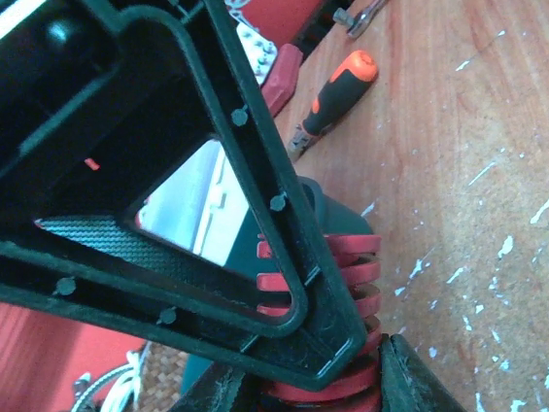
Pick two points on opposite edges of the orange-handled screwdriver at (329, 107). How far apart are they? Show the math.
Real size: about 3.6 cm
Edge pixels: (316, 96), (341, 116)
Size in the image = sqrt((341 - 316)^2 + (116 - 96)^2) = 32 px
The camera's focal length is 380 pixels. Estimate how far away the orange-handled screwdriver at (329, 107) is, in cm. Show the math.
Distance = focal length * real size / size in the image = 380 * 3.6 / 32 = 42.8 cm
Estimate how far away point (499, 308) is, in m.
0.198
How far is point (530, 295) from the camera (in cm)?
18.7
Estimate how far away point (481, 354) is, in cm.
19.7
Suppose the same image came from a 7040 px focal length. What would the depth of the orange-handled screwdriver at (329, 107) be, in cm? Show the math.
Distance = focal length * real size / size in the image = 7040 * 3.6 / 32 = 792.0 cm
